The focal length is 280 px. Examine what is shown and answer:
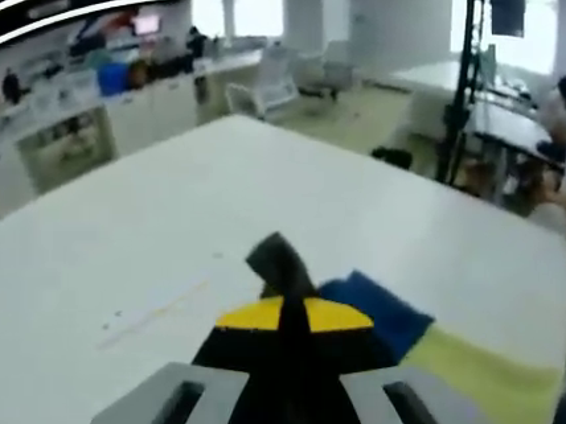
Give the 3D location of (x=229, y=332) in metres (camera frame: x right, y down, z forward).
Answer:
(-0.018, 0.042, 0.089)

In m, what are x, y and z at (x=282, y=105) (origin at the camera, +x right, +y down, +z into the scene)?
(-0.008, -0.893, 2.232)

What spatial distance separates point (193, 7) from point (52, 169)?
13.300 feet

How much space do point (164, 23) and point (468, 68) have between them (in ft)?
17.862

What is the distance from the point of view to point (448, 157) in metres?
0.761

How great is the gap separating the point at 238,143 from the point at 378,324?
0.675 metres

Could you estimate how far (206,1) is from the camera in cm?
429.1

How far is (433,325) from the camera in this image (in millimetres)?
324

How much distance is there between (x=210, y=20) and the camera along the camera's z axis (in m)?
4.530

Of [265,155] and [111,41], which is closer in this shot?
[265,155]

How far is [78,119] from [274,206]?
426.8cm

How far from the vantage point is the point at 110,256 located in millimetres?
458

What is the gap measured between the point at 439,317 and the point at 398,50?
15.438ft

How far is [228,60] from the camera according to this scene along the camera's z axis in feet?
9.367

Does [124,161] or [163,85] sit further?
[163,85]

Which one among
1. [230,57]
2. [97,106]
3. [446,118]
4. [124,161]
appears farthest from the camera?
[230,57]

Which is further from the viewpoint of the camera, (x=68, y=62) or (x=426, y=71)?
(x=68, y=62)

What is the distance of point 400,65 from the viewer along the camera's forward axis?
153.08 inches

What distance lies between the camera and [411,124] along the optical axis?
8.885 feet

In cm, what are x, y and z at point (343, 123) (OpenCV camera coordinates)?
(68.0, -99.1, 300.4)

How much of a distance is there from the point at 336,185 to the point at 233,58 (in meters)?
2.973

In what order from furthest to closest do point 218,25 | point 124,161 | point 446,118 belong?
point 218,25
point 124,161
point 446,118

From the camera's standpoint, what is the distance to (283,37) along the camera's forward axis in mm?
3836
